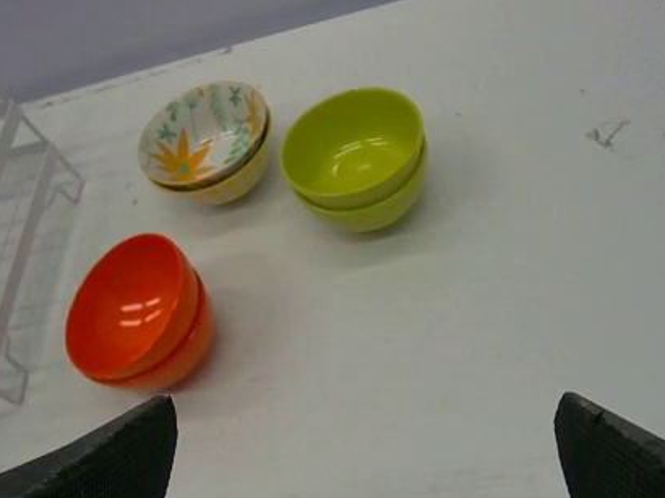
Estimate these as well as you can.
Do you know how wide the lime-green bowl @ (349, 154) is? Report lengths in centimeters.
Approximately 11.2 cm.

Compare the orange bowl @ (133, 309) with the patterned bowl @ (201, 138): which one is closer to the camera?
The orange bowl.

